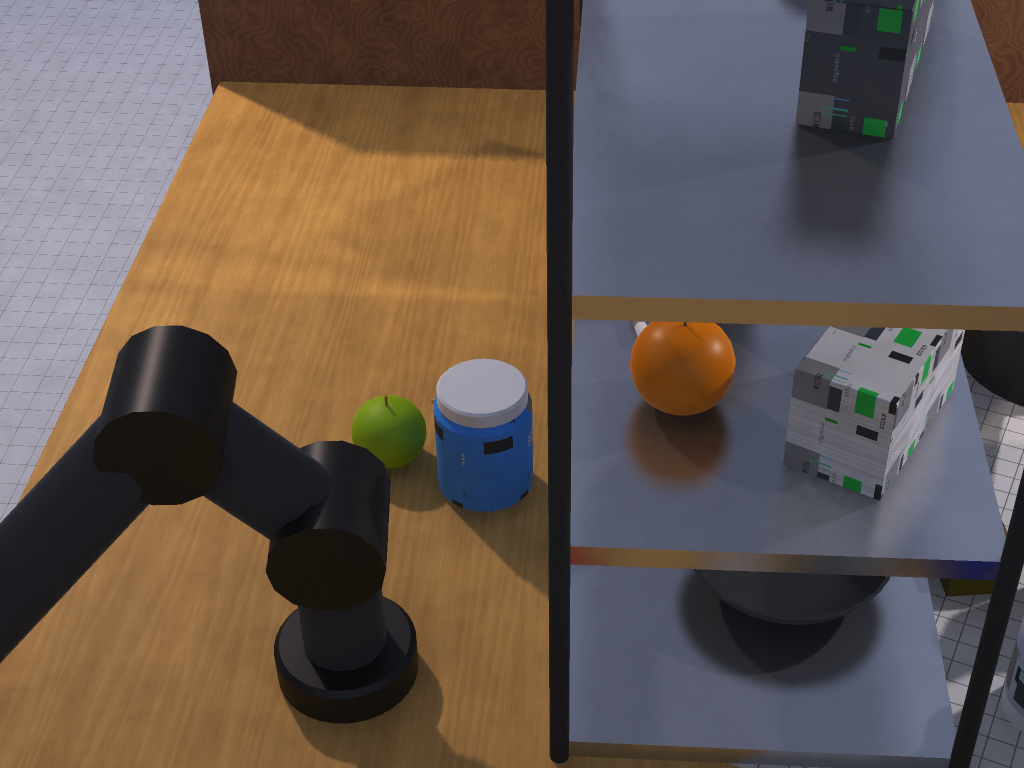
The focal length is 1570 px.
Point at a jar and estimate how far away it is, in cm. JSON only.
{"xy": [484, 435], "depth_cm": 122.8}
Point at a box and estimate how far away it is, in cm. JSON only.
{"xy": [868, 402], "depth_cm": 95.1}
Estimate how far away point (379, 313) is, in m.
1.501
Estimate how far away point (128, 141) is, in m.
2.995
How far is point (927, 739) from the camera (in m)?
1.082
